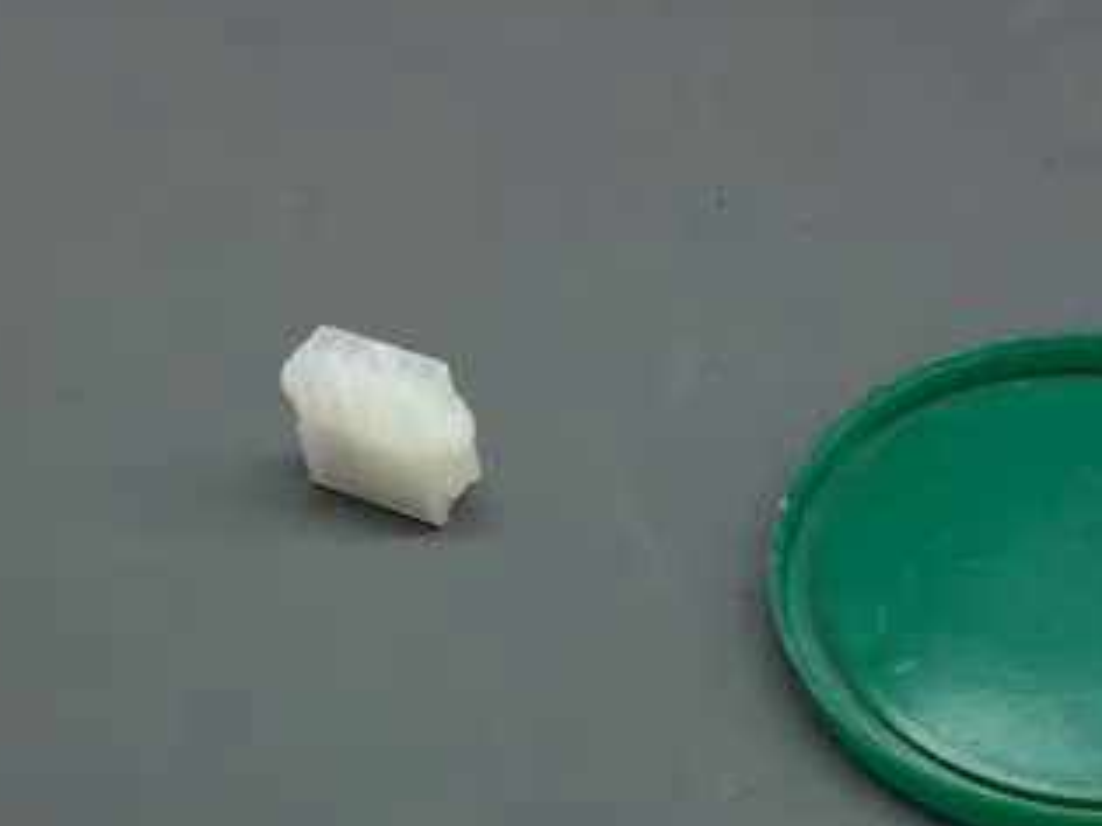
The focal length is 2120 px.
- For the white terminal at (x=386, y=425), is its width over 4 centimeters? True or false?
= false
- From this vantage point, how far off is the green lid at (x=1100, y=582)? (in cm) No need to be exact. Digits only.
= 29
